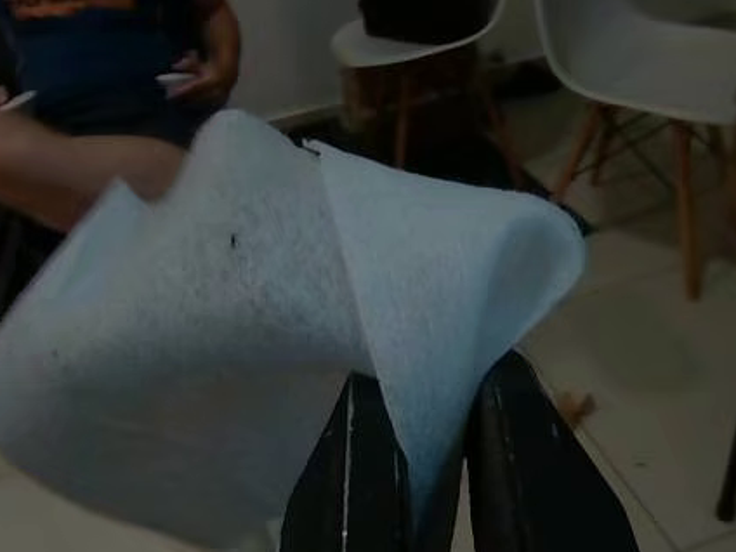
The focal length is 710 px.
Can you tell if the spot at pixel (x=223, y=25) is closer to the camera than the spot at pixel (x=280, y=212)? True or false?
False.

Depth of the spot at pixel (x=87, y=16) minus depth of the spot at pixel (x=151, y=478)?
1.035 m.

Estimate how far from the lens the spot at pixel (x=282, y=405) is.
0.104 m.

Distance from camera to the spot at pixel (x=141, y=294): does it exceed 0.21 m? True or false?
False.

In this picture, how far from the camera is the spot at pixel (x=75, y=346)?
0.101 m.

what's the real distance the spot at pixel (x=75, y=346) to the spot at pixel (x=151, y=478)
0.033 m.

